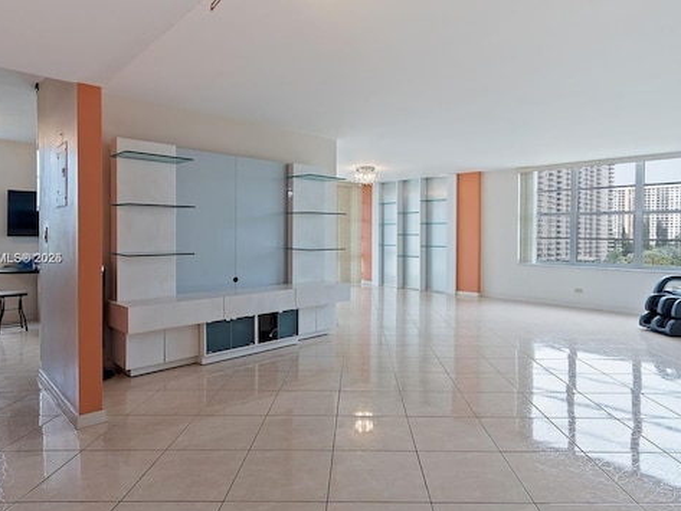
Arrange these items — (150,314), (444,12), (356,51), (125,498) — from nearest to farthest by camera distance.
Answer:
1. (125,498)
2. (444,12)
3. (356,51)
4. (150,314)

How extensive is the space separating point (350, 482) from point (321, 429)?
724mm

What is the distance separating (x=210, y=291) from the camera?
5.15 metres

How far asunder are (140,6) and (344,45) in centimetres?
163

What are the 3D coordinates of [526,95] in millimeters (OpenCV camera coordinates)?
(1925, -1655, 4622)

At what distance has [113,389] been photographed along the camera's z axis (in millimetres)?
3972

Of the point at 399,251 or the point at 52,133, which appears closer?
the point at 52,133

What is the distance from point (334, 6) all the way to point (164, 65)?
5.66 feet

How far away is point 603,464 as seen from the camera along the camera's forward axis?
8.84 feet

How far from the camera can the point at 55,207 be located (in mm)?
3812

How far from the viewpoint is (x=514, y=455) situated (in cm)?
279

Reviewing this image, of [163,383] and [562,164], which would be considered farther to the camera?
[562,164]

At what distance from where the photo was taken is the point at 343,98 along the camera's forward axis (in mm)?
4714

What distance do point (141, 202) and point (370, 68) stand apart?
262cm

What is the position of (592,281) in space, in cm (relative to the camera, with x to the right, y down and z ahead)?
(486, 50, 858)

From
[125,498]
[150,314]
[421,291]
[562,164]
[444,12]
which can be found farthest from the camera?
[421,291]

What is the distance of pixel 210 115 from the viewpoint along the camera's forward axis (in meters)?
5.31

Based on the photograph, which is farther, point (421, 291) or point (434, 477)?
point (421, 291)

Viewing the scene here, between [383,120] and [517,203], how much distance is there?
526 centimetres

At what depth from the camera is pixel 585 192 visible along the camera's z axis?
8919 mm

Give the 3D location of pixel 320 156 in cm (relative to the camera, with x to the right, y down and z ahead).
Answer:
(-30, -145, 648)

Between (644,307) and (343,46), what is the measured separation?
7153 mm

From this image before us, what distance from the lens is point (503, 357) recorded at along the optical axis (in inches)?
201
